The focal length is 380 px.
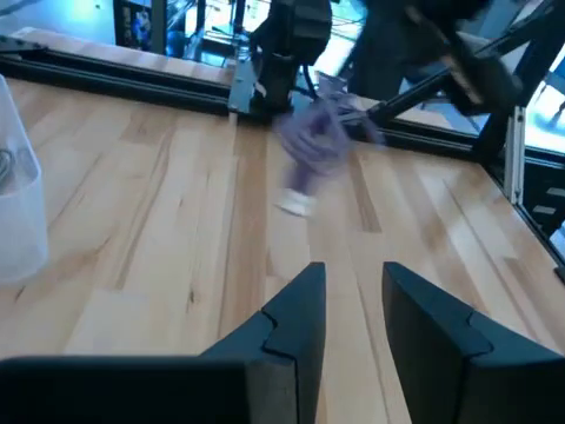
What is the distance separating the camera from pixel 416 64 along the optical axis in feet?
0.885

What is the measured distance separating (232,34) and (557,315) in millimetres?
2957

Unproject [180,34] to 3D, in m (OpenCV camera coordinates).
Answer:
(-0.618, -1.088, 2.412)

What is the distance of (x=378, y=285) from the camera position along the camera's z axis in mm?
363

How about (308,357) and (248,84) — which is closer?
(308,357)

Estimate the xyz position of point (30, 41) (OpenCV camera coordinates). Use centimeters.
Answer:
(-35.8, -24.3, 58.1)

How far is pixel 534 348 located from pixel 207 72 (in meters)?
0.683

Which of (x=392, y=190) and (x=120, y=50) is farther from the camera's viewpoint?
(x=120, y=50)

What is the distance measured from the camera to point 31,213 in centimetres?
27.7

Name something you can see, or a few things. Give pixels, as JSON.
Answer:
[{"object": "cable", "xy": [318, 127]}]

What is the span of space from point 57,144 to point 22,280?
0.645 ft

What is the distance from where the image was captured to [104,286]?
1.022 ft

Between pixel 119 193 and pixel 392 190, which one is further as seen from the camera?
pixel 392 190

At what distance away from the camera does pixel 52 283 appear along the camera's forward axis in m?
0.307

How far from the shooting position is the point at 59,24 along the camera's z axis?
281.7 cm

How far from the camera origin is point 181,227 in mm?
377

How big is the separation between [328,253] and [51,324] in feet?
0.775

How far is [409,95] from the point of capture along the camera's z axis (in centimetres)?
54.9
